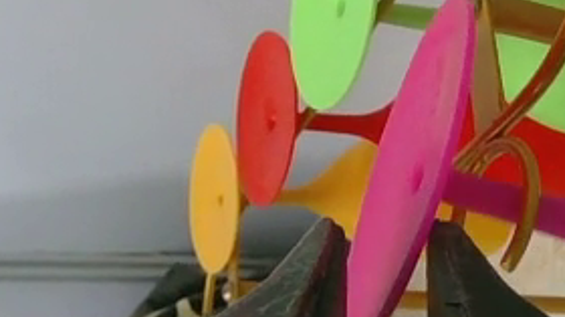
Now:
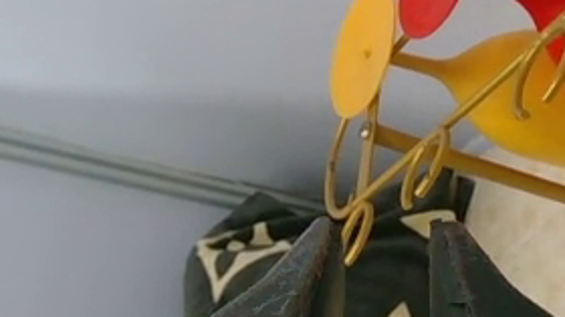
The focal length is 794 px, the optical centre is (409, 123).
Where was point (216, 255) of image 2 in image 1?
out of view
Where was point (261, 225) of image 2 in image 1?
[184, 301]
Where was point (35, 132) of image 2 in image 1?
out of view
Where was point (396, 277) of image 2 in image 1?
out of view
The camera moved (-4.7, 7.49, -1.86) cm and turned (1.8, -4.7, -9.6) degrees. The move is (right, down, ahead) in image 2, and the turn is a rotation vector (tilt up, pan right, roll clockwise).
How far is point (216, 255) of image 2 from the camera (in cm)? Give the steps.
In image 1: out of view, so can't triangulate
Depth ≈ 95.6 cm
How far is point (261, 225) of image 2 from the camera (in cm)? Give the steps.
In image 1: (184, 301)
Lens distortion: small
Without the rotation = (184, 301) rotated by (-1.8, 4.7, 9.6) degrees = (223, 289)
Parallax in y = 289 − 225 = 64 px
Pixels from centre = 289 − 123 = 166 px
Depth = (focal length × move down − pixels from centre × move ahead) ÷ parallax = (794 × 7.49 − 166 × (-1.86)) ÷ 64 = (5947.06 − (-308.76)) ÷ 64 = 6255.82 ÷ 64 = 97.7 cm
